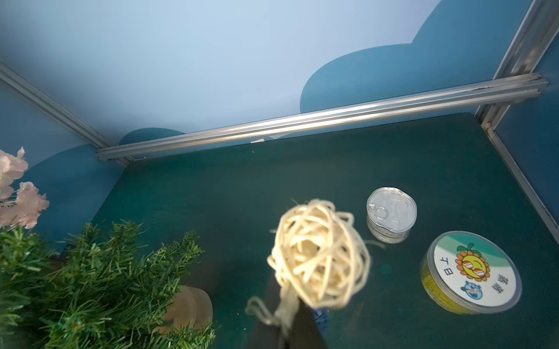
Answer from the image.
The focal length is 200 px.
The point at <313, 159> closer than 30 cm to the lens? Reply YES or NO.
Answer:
NO
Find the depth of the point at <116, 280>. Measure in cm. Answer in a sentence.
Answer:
The point at <116, 280> sits 24.1 cm from the camera.
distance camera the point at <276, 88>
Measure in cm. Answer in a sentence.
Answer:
The distance between the lens and the point at <276, 88> is 48.5 cm.
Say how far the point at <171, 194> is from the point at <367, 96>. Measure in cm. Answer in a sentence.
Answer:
The real-world distance between the point at <171, 194> and the point at <367, 96> is approximately 62.2 cm.
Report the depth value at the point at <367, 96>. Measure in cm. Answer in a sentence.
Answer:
The depth of the point at <367, 96> is 45.6 cm.
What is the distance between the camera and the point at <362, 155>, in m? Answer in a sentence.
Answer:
The z-distance from the camera to the point at <362, 155> is 0.486 m.
